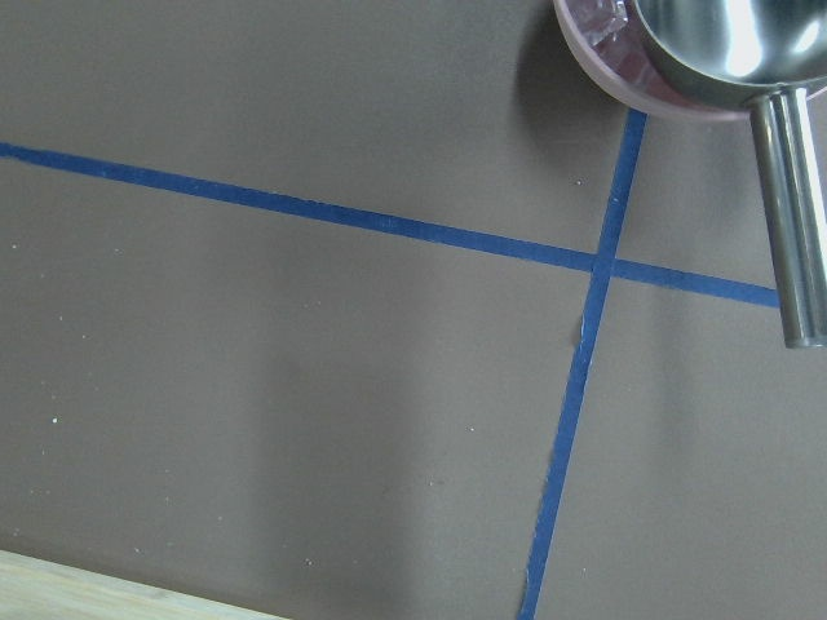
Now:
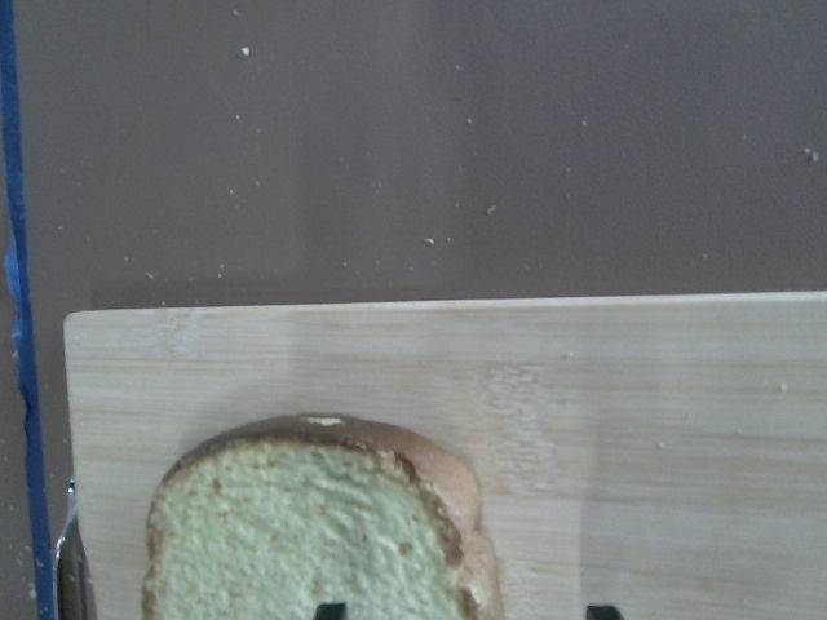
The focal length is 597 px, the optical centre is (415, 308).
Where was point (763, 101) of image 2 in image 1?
[297, 533]
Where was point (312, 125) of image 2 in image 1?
[84, 472]
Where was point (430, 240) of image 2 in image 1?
[136, 550]
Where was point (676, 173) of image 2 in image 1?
[256, 553]
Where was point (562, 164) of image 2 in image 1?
[207, 533]
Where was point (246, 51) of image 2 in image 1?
[54, 419]
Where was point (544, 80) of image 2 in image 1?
[206, 491]
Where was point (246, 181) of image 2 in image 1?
[40, 488]
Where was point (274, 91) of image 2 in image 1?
[66, 446]
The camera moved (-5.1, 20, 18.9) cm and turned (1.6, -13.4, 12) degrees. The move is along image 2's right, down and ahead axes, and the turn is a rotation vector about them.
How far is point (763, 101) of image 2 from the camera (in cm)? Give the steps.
Same point in image 1: (297, 533)
Lens distortion: small
With the camera's turn undone = (297, 533) rotated by (-1.6, 13.4, -12) degrees = (488, 555)
Shift in y = 555 - 101 = 454 px
Pixels from centre = 555 - 308 = 247 px
Depth = (focal length · move down - pixels from centre · move ahead) / shift = (597 · 20 - 247 · 18.9) / 454 = (11940 - 4668.3) / 454 = 7271.7 / 454 = 16.0 cm
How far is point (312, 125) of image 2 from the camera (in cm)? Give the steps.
Same point in image 1: (84, 472)
Lens distortion: small
With the camera's turn undone = (84, 472) rotated by (-1.6, 13.4, -12) degrees = (284, 522)
Shift in y = 522 - 125 = 397 px
Pixels from centre = 522 - 308 = 214 px
Depth = (focal length · move down - pixels from centre · move ahead) / shift = (597 · 20 - 214 · 18.9) / 397 = (11940 - 4044.6) / 397 = 7895.4 / 397 = 19.9 cm
